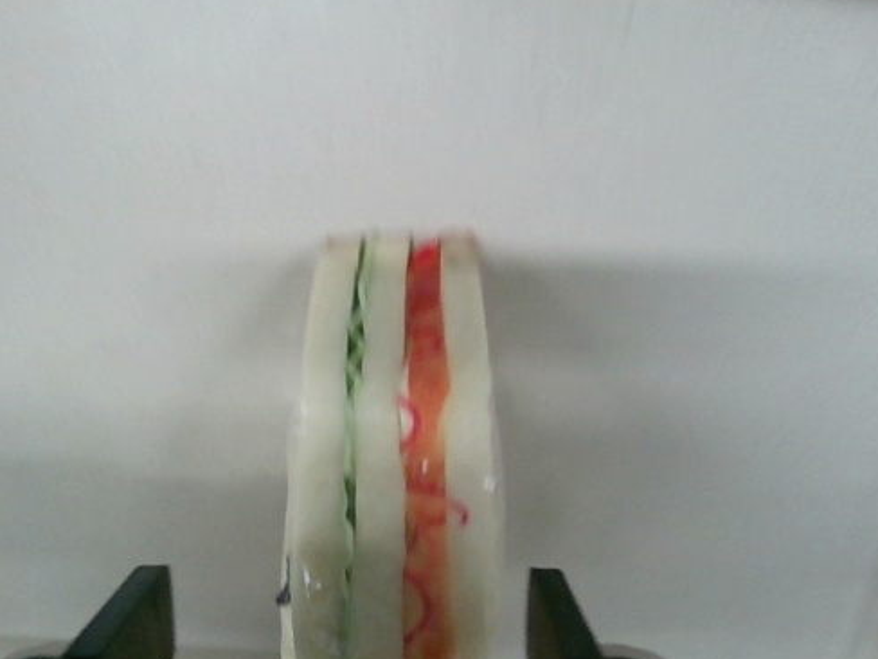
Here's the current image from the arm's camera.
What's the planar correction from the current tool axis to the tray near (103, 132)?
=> left by 7.7 centimeters, up by 11.2 centimeters
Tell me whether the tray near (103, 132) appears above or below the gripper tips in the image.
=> above
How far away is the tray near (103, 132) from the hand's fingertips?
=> 14.9 centimeters
